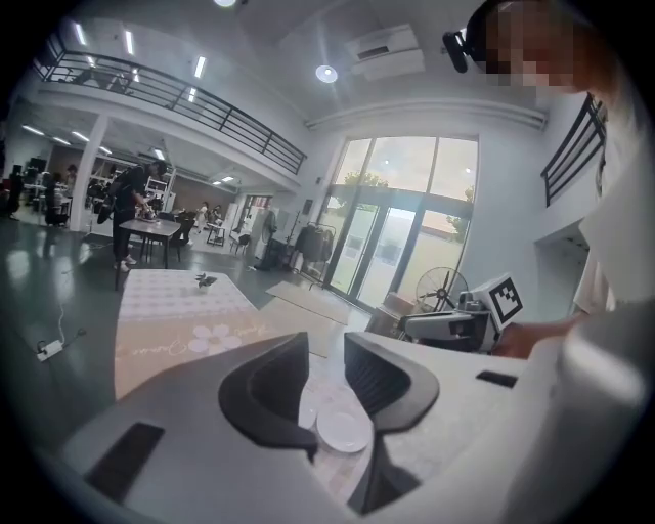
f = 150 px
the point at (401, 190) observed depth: 3.10 m
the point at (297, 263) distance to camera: 4.34 m
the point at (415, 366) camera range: 0.06 m
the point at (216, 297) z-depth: 0.67 m
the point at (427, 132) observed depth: 2.66 m
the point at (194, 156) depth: 2.78 m
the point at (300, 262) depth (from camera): 4.38 m
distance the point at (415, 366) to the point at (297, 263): 4.36 m
